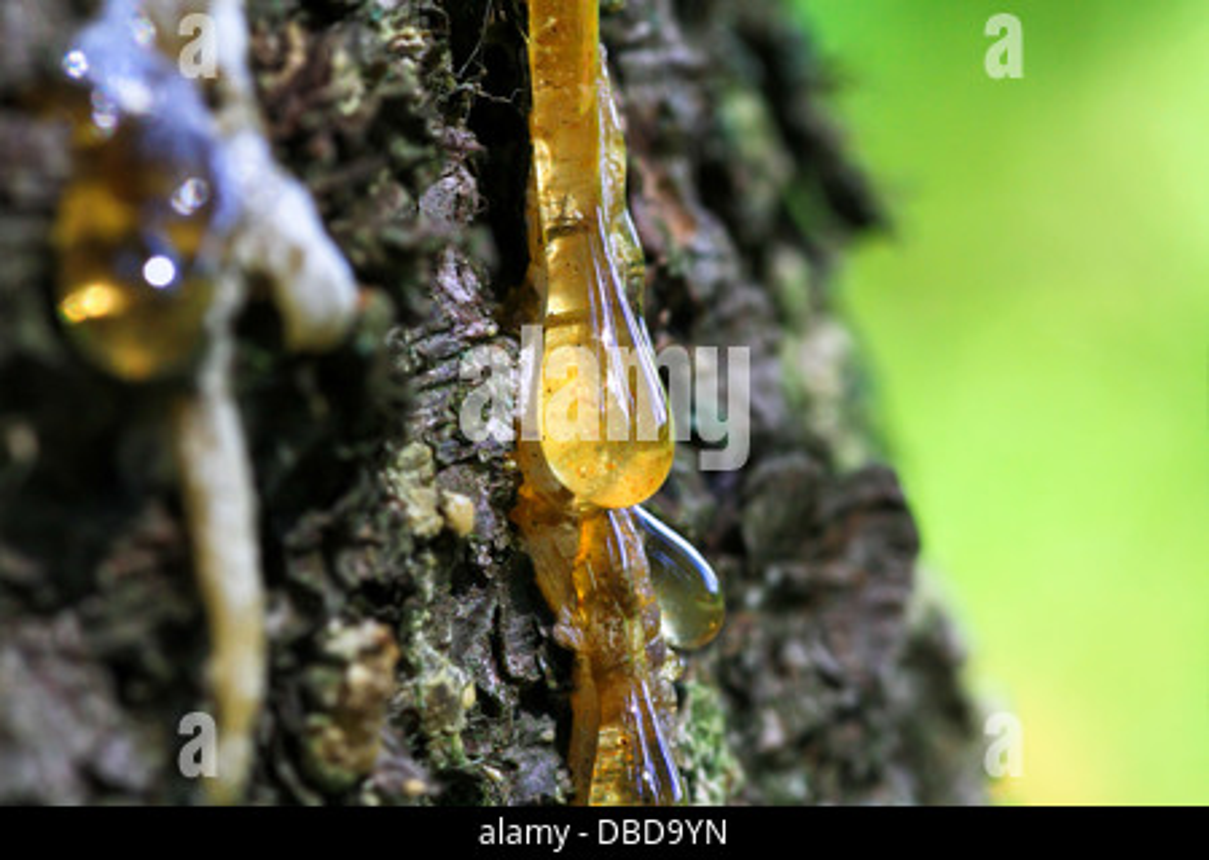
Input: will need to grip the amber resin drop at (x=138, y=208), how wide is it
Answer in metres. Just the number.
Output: 0.012
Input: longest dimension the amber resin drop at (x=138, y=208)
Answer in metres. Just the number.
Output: 0.026
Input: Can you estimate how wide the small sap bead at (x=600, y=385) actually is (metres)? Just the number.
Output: 0.010
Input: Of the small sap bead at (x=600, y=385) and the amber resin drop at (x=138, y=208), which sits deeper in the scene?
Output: small sap bead
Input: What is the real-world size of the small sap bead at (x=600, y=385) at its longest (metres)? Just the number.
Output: 0.024
